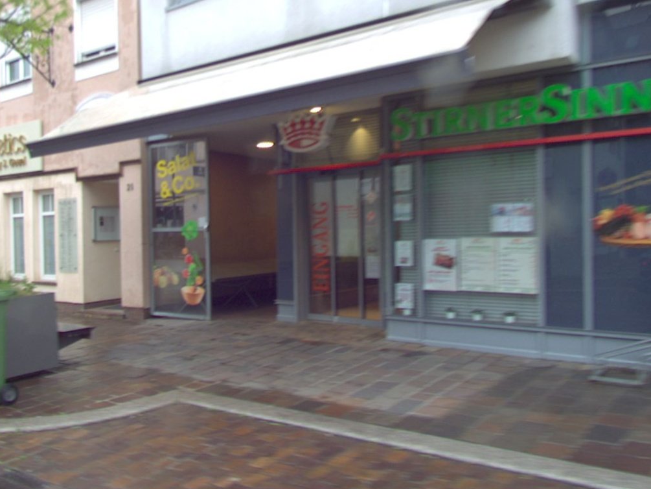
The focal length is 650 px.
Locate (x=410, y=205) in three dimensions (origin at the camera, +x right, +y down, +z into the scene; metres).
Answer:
(1.00, -0.46, 8.09)

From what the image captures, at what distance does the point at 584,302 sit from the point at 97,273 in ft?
28.2

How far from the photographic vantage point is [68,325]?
294 inches

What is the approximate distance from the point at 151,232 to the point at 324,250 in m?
3.20

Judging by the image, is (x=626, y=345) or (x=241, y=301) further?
(x=241, y=301)

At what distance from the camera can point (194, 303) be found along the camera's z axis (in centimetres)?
1205

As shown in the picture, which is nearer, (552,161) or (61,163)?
(552,161)

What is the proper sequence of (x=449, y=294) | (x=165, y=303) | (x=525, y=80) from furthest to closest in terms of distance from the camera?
(x=165, y=303), (x=449, y=294), (x=525, y=80)

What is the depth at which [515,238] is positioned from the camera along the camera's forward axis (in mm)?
7426

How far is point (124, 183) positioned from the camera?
1107cm

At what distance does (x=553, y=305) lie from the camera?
23.7 feet

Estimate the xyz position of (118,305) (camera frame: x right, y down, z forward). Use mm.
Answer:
(-4088, 1176, 12306)

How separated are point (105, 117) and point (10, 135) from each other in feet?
21.5

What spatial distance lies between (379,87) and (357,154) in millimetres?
4032

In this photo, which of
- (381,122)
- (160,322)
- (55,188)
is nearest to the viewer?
(381,122)

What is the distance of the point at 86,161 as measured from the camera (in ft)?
38.1

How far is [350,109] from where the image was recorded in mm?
9097

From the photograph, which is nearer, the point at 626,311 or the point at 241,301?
the point at 626,311

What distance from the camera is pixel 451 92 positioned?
7.96 m

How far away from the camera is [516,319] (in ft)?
24.3

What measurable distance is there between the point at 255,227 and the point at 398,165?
21.0 feet

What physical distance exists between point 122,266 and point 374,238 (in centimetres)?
461

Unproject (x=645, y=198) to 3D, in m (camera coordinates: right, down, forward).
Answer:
(3.01, -0.43, 6.66)
